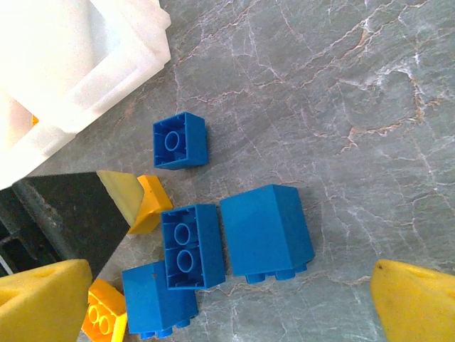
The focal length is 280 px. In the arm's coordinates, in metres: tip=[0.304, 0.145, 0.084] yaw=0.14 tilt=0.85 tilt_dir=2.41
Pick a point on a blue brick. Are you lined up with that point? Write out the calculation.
Blue brick: at (266, 231)
Spot straight below the gripper: (279, 259)
Gap right in the image ≈ -0.006 m
Gap up in the image ≈ 0.012 m
Image right, in the arm's axes = (cos(yaw), sin(yaw)) = (cos(0.14), sin(0.14)) = (0.990, 0.140)
Image up, in the arm's axes = (-sin(yaw), cos(yaw)) = (-0.140, 0.990)
Move = gap right * image right + gap up * image up = -0.006 * (0.990, 0.140) + 0.012 * (-0.140, 0.990) = (-0.008, 0.011) m
Target = tip + move = (0.304, 0.145) + (-0.008, 0.011) = (0.296, 0.156) m
Length of the move = sqrt((-0.008)^2 + 0.011^2) = 0.014 m
Lined up (within 0.02 m)? 0.014 < 0.02, so yes
